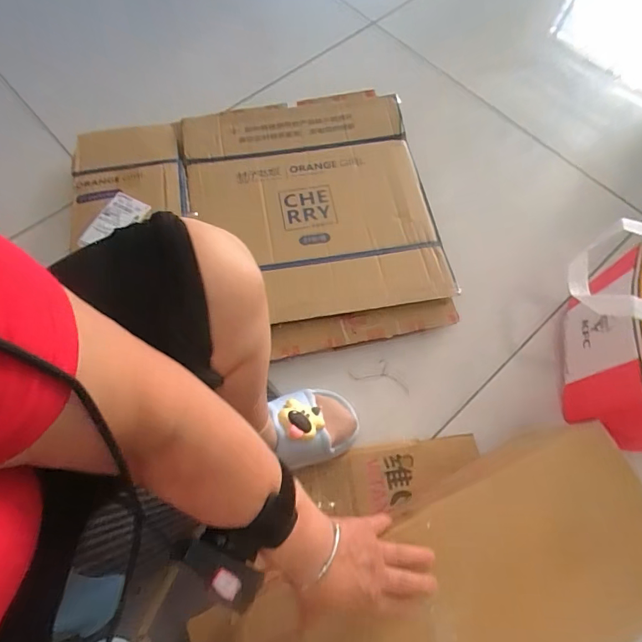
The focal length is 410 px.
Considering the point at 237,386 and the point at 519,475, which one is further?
the point at 519,475

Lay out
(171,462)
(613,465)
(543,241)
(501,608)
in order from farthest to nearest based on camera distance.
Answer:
(543,241) → (613,465) → (501,608) → (171,462)

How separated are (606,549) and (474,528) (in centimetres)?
13.8

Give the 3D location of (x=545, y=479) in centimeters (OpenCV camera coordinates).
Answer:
(25.4, 17.9, 46.9)

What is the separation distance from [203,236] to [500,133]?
86.6 cm

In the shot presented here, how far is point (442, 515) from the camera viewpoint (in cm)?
46.0

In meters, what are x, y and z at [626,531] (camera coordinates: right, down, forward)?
(0.330, 0.228, 0.448)

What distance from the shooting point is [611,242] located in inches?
32.68

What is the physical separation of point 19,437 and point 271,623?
34.6 cm

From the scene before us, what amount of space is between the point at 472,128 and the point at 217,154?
560mm

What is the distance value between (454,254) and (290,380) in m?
0.440

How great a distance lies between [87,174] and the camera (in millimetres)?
815

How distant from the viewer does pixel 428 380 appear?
0.737 metres

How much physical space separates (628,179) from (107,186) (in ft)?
4.484

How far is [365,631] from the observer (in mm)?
413

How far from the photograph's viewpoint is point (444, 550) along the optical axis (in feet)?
1.461

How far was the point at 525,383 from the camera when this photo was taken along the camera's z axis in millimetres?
724

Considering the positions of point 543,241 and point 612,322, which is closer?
point 612,322

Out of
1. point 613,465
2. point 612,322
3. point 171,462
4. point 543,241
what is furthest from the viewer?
point 543,241

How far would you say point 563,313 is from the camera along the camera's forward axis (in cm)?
73.8

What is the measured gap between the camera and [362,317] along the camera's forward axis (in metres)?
0.717

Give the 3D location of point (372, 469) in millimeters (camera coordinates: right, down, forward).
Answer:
(81, 233, 650)

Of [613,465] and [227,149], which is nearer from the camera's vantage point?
[613,465]
